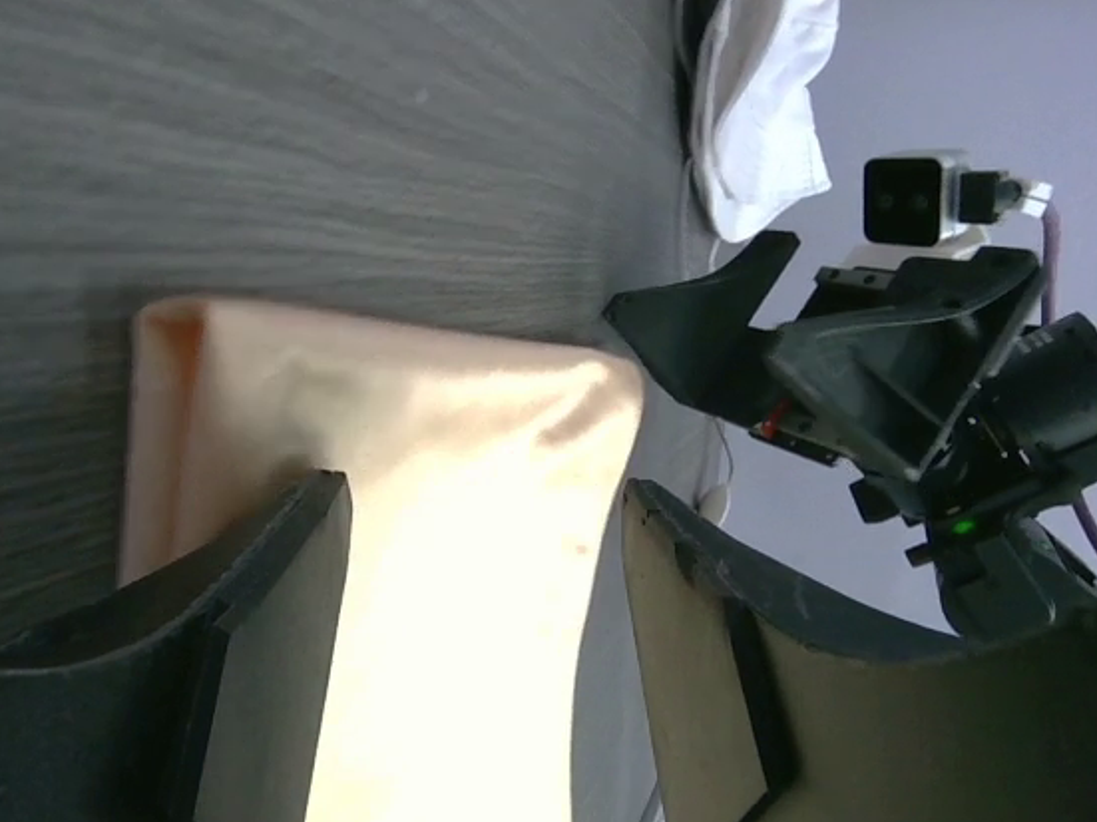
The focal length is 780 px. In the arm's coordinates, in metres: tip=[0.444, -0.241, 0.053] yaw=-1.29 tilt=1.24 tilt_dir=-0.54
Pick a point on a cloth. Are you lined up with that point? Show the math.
Cloth: at (482, 448)
Spot straight below the gripper: (338, 470)
Error right in the picture ≈ 0.068 m
Error up in the picture ≈ -0.010 m (as if seen from straight overhead; perspective puts the point's pixel above the landing spot)
Picture right, in the arm's axes = (cos(yaw), sin(yaw)) = (cos(-1.29), sin(-1.29)) = (0.277, -0.961)
Picture up, in the arm's axes = (-sin(yaw), cos(yaw)) = (0.961, 0.277)
Move = error right × picture right + error up × picture up = 0.068 × (0.277, -0.961) + (-0.010) × (0.961, 0.277) = (0.009, -0.068) m
Goal = tip + move = (0.444, -0.241) + (0.009, -0.068) = (0.453, -0.309) m
Distance to move = √(0.009² + (-0.068)²) = 0.069 m
Lined up (within 0.02 m)? 0.069 ≥ 0.02, so no
